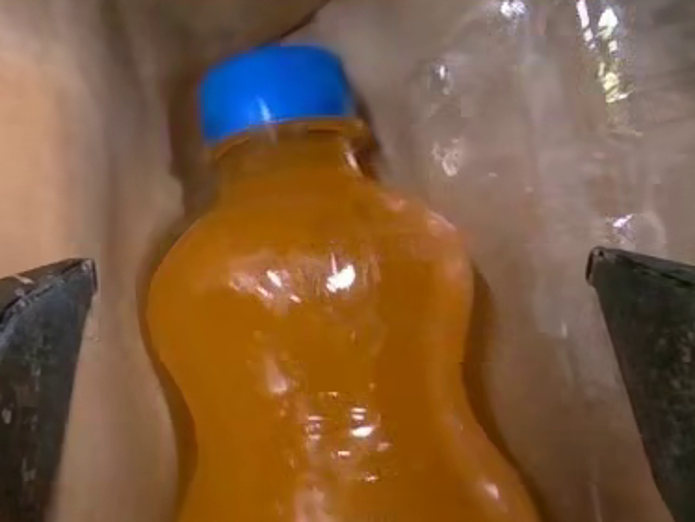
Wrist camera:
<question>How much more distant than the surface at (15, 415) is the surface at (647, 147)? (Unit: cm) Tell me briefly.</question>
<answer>I'd say 5.0cm.</answer>
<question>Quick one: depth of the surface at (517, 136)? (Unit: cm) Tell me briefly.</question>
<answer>Approximately 13.2cm.</answer>
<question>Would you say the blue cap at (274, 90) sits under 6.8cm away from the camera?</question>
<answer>Nope.</answer>
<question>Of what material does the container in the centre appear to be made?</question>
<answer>The container appears to be made of smooth, glossy plastic.</answer>
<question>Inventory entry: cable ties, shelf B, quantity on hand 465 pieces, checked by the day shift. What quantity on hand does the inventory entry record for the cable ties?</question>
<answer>465 pieces</answer>
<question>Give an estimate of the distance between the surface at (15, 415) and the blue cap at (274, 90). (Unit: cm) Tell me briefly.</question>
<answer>It's about 7.3cm.</answer>
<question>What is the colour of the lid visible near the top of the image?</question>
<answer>Blue</answer>
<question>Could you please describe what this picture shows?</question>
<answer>The picture shows a curved bottle with an orange body and a blue cap, lying between two dark gripper fingers against a brownish, partly shiny background.</answer>
